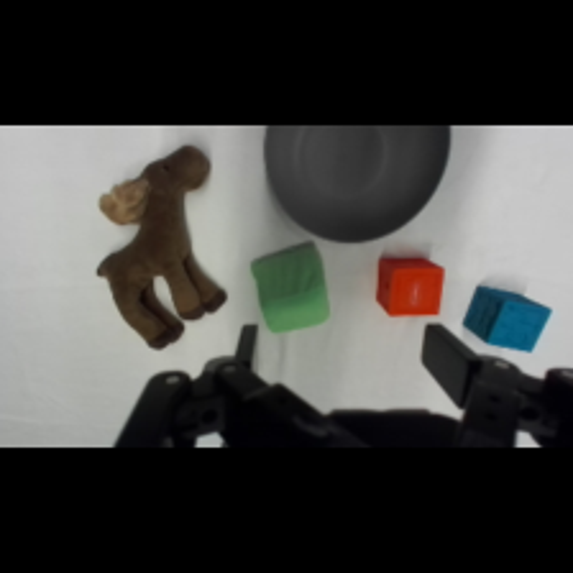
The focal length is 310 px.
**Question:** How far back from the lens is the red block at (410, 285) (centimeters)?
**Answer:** 33.6 cm from the camera.

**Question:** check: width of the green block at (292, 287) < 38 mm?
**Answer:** no

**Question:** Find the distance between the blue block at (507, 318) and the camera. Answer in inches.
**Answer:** 13.6 in, roughly.

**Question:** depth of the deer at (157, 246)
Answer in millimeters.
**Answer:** The camera is 328 mm from the deer at (157, 246).

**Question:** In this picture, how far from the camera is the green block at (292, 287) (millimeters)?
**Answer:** Roughly 350 mm from the viewpoint.

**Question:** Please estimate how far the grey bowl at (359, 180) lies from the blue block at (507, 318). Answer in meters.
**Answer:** I'd say 0.227 m.

